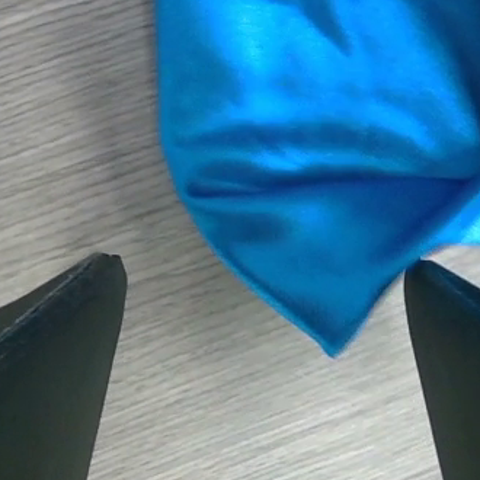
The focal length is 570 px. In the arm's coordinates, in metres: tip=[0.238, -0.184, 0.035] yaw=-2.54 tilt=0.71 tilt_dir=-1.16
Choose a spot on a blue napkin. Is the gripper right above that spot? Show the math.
Blue napkin: pixel (360, 6)
Spot straight below the gripper: (257, 263)
Offset right in the image ≈ 0.029 m
Offset up in the image ≈ 0.070 m
Image right, in the arm's axes = (cos(yaw), sin(yaw)) = (cos(-2.54), sin(-2.54)) = (-0.824, -0.566)
Image up, in the arm's axes = (-sin(yaw), cos(yaw)) = (0.566, -0.824)
Move = offset right * image right + offset up * image up = 0.029 * (-0.824, -0.566) + 0.070 * (0.566, -0.824) = (0.016, -0.074) m
Target = tip + move = (0.238, -0.184) + (0.016, -0.074) = (0.254, -0.258) m
Length of the move = sqrt(0.016^2 + (-0.074)^2) = 0.076 m
Lined up (within 0.02 m)? 0.076 >= 0.02, so no
